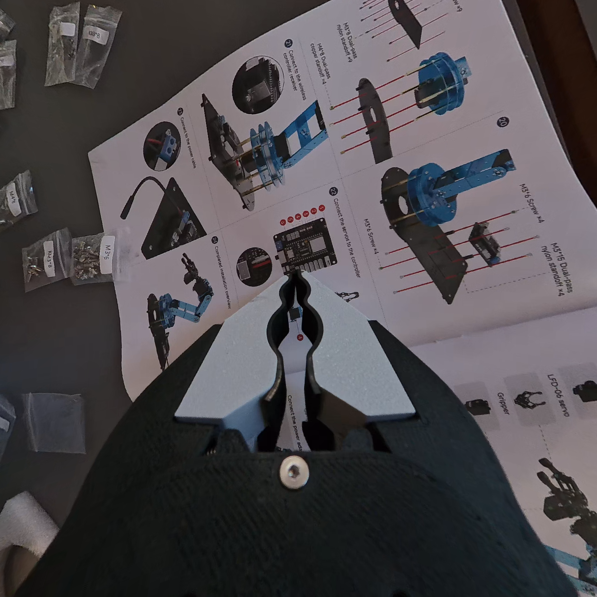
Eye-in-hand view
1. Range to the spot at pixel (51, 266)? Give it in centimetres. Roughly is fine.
Approx. 21 cm
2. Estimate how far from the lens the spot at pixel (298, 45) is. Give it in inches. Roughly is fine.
Approx. 6 in
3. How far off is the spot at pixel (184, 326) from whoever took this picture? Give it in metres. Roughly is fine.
Approx. 0.17 m
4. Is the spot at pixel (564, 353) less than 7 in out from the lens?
Yep
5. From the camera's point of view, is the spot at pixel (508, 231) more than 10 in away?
Nope
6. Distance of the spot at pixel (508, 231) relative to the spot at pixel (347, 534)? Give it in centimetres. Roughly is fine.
Approx. 14 cm
